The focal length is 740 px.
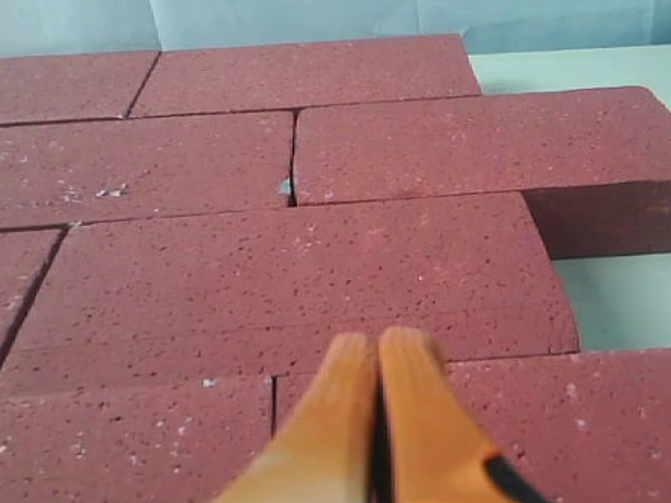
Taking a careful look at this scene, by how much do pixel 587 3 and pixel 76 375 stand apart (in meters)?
0.584

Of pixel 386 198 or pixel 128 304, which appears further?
pixel 386 198

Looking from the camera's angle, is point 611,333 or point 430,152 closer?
point 611,333

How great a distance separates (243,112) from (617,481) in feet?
1.092

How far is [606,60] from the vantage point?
63.5 centimetres

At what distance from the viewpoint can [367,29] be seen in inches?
27.93

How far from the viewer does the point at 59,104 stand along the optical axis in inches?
20.44

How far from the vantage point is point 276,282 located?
0.348 m

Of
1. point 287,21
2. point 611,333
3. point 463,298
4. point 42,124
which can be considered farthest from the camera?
point 287,21

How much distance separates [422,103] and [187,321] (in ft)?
0.760

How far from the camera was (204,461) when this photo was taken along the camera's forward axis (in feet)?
0.889

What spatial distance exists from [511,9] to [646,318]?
412 millimetres

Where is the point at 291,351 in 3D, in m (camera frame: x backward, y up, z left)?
(-0.311, -0.041, 0.018)

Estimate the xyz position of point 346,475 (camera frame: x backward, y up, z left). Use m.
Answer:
(-0.079, -0.023, -0.001)

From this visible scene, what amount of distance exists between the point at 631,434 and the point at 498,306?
0.078 metres

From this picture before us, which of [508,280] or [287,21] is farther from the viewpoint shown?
[287,21]

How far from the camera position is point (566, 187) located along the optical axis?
39.3 cm

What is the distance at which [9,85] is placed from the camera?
0.550 m

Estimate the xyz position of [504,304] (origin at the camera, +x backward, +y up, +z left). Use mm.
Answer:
(-323, -23, -74)

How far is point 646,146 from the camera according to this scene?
0.418 m

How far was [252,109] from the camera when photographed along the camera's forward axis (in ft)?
1.618

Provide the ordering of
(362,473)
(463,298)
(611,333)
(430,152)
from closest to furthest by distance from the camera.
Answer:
(362,473), (463,298), (611,333), (430,152)
